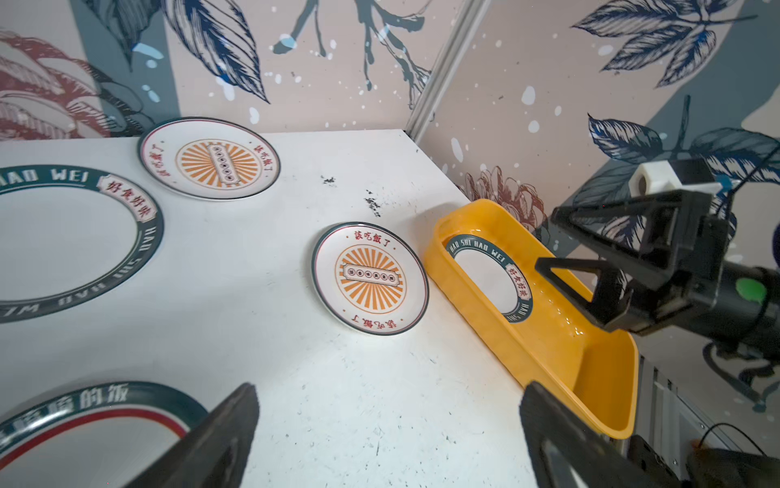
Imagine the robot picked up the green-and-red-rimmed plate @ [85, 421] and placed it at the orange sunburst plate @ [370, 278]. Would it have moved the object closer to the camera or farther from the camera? farther
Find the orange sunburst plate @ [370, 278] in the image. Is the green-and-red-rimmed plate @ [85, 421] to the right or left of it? left
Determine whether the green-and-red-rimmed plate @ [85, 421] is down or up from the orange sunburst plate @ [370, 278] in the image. down
